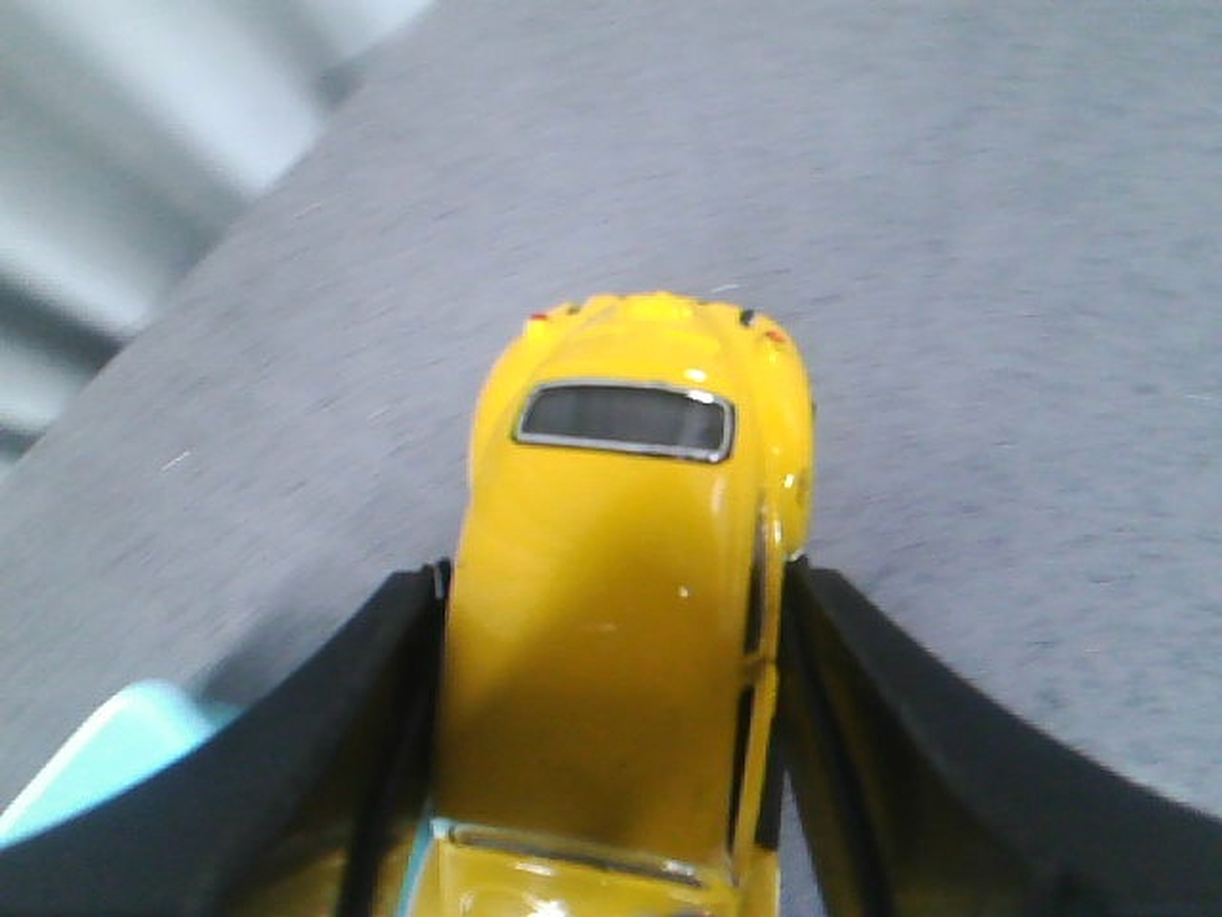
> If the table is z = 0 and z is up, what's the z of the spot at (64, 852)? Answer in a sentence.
It's 26.5 centimetres up.
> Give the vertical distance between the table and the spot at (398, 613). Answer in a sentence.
It's 22.6 centimetres up.
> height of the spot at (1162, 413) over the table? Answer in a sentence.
It's 0.0 centimetres up.
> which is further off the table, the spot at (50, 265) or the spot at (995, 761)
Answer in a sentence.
It's the spot at (995, 761).
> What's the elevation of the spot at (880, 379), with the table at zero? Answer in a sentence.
It's 0.0 centimetres up.
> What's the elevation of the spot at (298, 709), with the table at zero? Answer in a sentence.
It's 24.5 centimetres up.
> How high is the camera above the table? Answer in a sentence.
The camera is at 32.6 centimetres.
